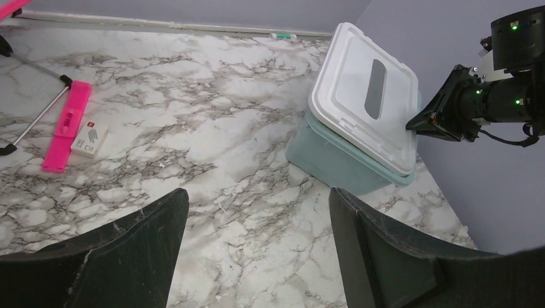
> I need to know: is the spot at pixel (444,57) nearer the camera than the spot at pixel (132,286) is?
No.
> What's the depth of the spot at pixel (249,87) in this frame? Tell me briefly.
I'd say 24.7 in.
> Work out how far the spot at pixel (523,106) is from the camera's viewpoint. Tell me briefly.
Estimated at 12.8 in.
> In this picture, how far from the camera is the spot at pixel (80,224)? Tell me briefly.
About 14.9 in.
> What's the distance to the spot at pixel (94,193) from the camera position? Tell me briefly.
15.9 in, roughly.
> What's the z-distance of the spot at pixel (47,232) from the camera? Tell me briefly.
14.1 in, roughly.
